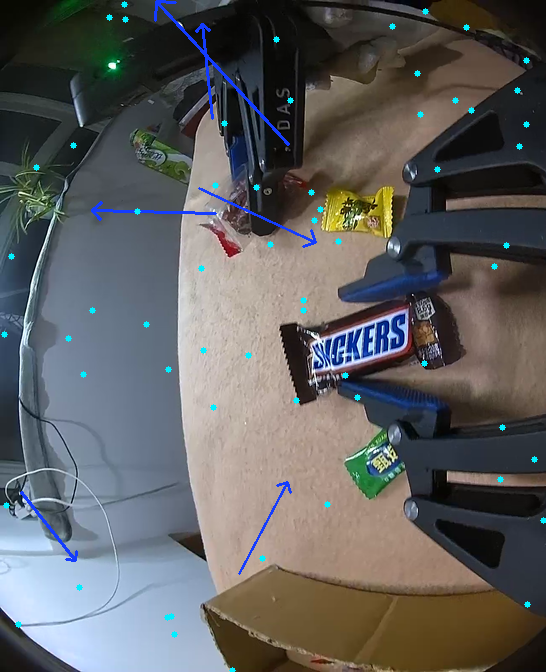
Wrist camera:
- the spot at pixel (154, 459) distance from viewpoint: 53 cm
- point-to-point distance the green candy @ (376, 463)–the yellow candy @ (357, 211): 13 cm
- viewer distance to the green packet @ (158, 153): 61 cm
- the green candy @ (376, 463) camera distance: 11 cm
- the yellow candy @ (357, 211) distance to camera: 13 cm
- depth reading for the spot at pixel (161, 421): 57 cm
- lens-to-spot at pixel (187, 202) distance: 27 cm
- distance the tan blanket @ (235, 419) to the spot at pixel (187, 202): 26 cm
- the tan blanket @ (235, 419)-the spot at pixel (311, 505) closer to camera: The spot at pixel (311, 505)
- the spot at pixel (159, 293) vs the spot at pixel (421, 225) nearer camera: The spot at pixel (421, 225)
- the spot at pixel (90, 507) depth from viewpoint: 36 cm
